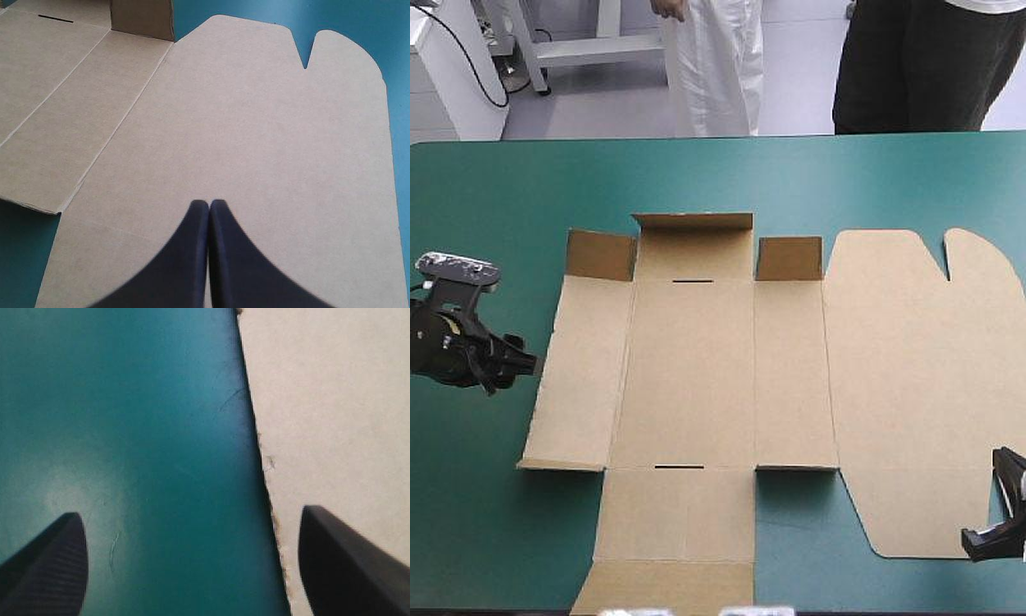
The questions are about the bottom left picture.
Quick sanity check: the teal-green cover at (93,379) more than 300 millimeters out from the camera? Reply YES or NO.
NO
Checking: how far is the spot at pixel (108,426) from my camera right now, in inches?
9.6
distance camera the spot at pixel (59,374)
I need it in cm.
24.5
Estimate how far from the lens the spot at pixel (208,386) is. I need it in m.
0.239
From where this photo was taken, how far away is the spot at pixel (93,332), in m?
0.243
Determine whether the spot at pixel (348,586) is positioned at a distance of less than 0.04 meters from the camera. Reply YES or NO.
NO
